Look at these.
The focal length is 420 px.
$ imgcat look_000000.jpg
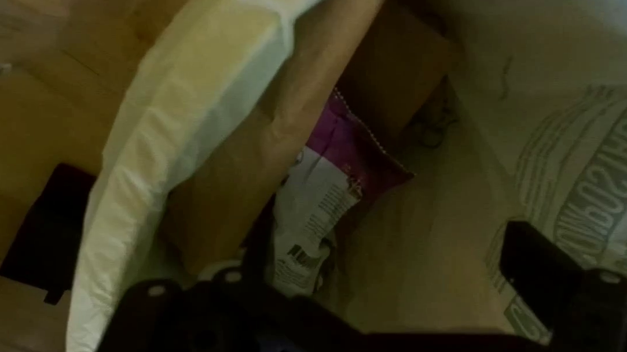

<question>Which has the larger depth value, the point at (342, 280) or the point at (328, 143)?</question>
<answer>the point at (342, 280)</answer>
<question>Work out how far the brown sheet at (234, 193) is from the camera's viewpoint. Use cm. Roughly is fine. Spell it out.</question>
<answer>twenty-one centimetres</answer>
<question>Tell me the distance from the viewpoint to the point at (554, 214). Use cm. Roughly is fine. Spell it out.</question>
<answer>eighteen centimetres</answer>
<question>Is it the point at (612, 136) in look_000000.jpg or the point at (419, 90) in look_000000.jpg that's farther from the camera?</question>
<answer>the point at (419, 90) in look_000000.jpg</answer>
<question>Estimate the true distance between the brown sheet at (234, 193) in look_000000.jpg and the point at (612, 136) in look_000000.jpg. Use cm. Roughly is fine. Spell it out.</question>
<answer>sixteen centimetres</answer>
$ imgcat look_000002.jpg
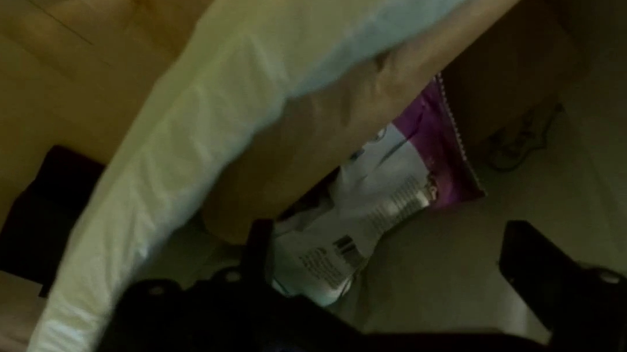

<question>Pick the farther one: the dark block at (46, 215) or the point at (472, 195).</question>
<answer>the dark block at (46, 215)</answer>
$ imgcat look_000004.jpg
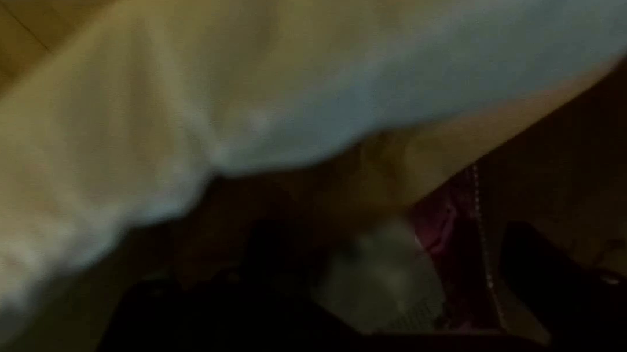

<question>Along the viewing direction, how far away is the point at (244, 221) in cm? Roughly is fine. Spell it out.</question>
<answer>fifteen centimetres</answer>
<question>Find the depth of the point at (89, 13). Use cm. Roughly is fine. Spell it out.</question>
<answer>twenty-two centimetres</answer>
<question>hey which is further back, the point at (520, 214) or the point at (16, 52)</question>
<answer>the point at (16, 52)</answer>
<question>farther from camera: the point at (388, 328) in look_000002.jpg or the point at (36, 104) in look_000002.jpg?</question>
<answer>the point at (36, 104) in look_000002.jpg</answer>
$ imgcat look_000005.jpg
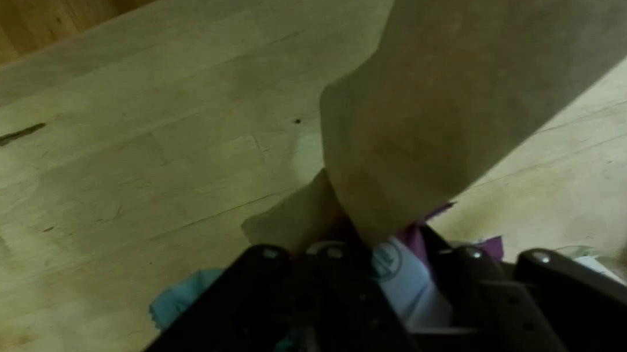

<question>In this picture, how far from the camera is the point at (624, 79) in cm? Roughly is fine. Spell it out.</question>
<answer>twenty-eight centimetres</answer>
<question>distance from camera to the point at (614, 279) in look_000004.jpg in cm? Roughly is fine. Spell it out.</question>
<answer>twelve centimetres</answer>
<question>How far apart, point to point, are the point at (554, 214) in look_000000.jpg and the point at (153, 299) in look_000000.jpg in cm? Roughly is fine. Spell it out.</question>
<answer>sixteen centimetres</answer>
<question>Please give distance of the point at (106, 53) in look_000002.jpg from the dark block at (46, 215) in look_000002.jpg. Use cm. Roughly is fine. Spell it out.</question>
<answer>eleven centimetres</answer>
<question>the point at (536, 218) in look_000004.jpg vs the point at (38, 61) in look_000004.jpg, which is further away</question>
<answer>the point at (38, 61) in look_000004.jpg</answer>
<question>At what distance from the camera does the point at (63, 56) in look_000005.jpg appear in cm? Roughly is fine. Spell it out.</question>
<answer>twenty-five centimetres</answer>
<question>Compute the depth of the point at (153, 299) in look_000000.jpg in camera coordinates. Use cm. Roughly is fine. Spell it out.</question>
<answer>ten centimetres</answer>
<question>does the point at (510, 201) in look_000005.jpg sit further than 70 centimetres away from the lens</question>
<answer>no</answer>
